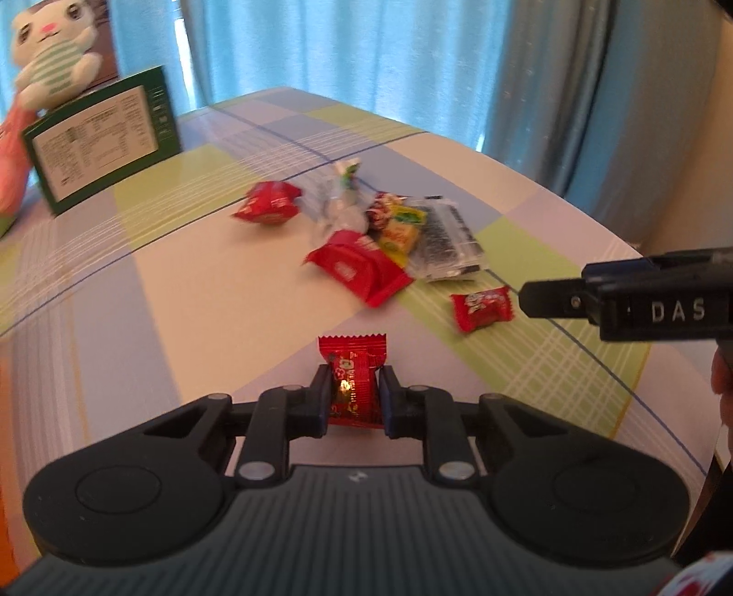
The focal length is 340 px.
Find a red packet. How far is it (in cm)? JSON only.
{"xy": [479, 309], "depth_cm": 19.6}
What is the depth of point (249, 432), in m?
0.073
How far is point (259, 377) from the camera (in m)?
0.182
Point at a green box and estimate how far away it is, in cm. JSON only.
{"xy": [97, 139], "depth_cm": 29.7}
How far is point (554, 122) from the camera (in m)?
0.933
